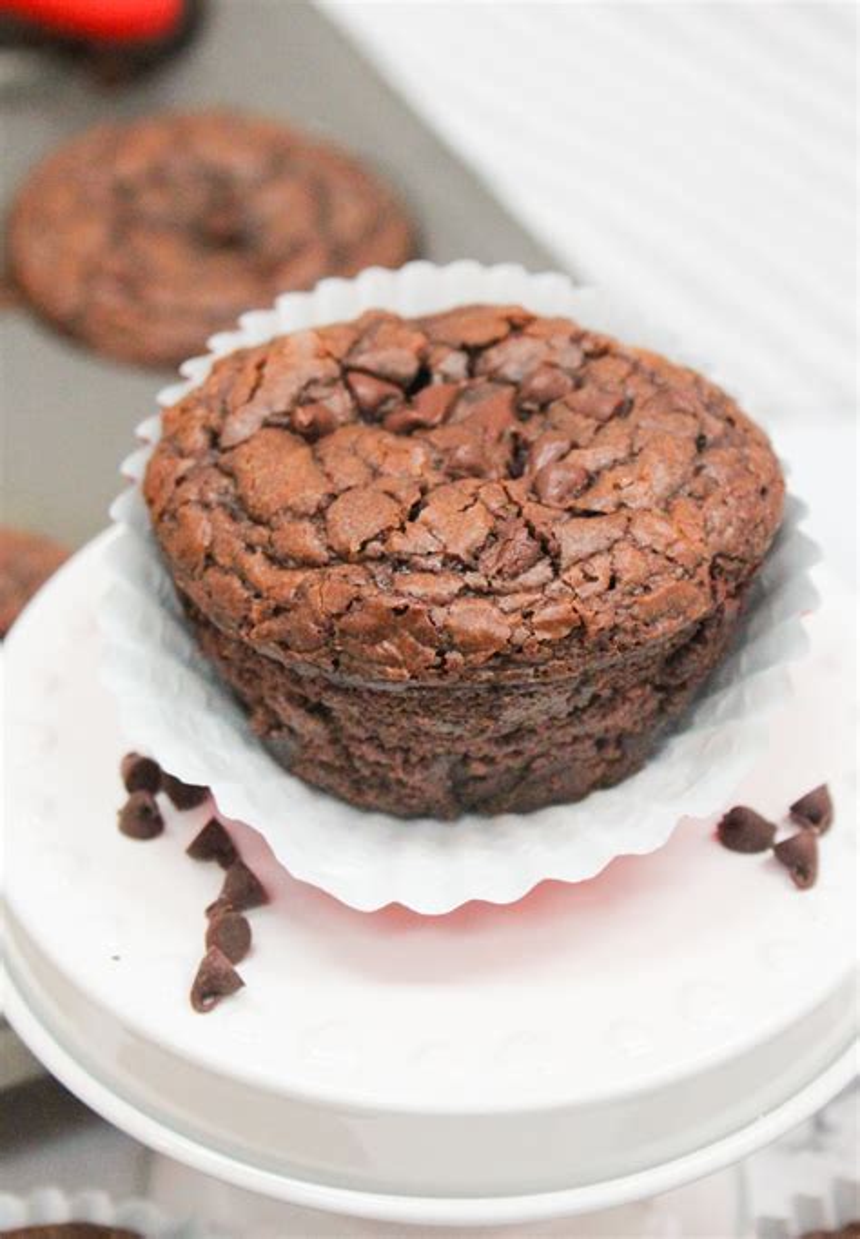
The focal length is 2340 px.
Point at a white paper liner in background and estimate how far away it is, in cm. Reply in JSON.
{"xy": [423, 844], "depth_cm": 27.3}
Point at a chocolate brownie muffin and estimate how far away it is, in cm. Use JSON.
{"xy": [461, 552], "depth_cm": 25.5}
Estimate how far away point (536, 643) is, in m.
0.25
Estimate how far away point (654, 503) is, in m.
0.26
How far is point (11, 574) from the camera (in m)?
0.35
